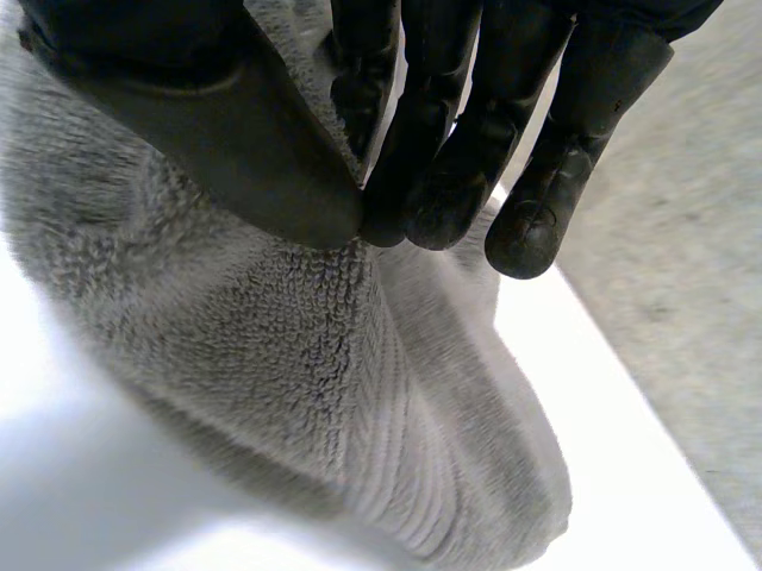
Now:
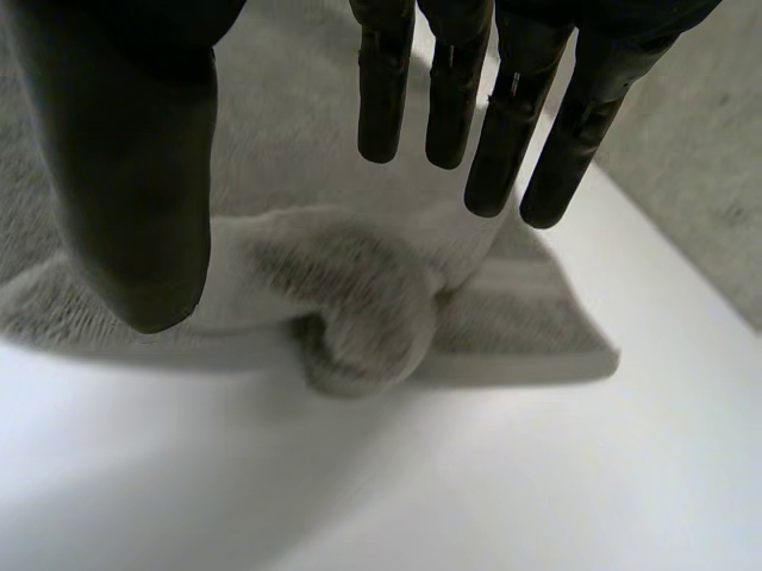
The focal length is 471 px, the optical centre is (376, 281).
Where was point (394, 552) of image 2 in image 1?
out of view
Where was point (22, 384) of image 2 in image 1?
out of view
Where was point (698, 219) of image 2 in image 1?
[625, 309]
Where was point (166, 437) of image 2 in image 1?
out of view
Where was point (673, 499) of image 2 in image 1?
out of view
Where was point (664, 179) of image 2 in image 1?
[600, 265]
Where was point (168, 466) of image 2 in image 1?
out of view
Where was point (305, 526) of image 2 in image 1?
out of view
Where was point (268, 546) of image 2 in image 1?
out of view
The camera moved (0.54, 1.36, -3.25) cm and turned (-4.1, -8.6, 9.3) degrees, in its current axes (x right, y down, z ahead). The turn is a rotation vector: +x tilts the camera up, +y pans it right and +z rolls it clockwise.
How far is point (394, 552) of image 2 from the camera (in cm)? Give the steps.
In image 1: out of view, so can't triangulate
Depth by eye ≈ 18.1 cm
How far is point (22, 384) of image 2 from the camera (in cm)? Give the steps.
In image 1: out of view, so can't triangulate
Depth by eye ≈ 15.7 cm
